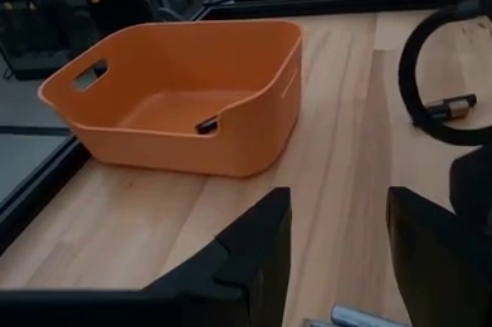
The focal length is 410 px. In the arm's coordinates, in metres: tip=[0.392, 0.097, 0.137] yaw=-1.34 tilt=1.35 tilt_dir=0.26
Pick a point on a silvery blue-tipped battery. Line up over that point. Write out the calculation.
Silvery blue-tipped battery: at (350, 318)
Spot straight below the gripper: below the picture
Offset right in the picture ≈ 0.002 m
Offset up in the picture ≈ 0.046 m
Picture right, in the arm's axes = (cos(yaw), sin(yaw)) = (cos(-1.34), sin(-1.34)) = (0.229, -0.973)
Picture up, in the arm's axes = (-sin(yaw), cos(yaw)) = (0.973, 0.229)
Move = offset right × picture right + offset up × picture up = 0.002 × (0.229, -0.973) + 0.046 × (0.973, 0.229) = (0.045, 0.009) m
Goal = tip + move = (0.392, 0.097) + (0.045, 0.009) = (0.437, 0.106) m
Distance to move = √(0.045² + 0.009²) = 0.046 m
Lined up already (within 0.02 m)? 0.046 ≥ 0.02, so no
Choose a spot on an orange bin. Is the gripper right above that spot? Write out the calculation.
Orange bin: at (190, 105)
Spot straight below the gripper: below the picture
Offset right in the picture ≈ -0.139 m
Offset up in the picture ≈ 0.292 m
Picture right, in the arm's axes = (cos(yaw), sin(yaw)) = (cos(-1.34), sin(-1.34)) = (0.229, -0.973)
Picture up, in the arm's axes = (-sin(yaw), cos(yaw)) = (0.973, 0.229)
Move = offset right × picture right + offset up × picture up = -0.139 × (0.229, -0.973) + 0.292 × (0.973, 0.229) = (0.252, 0.202) m
Goal = tip + move = (0.392, 0.097) + (0.252, 0.202) = (0.644, 0.299) m
Distance to move = √(0.252² + 0.202²) = 0.323 m
Lined up (within 0.02 m)? 0.323 ≥ 0.02, so no
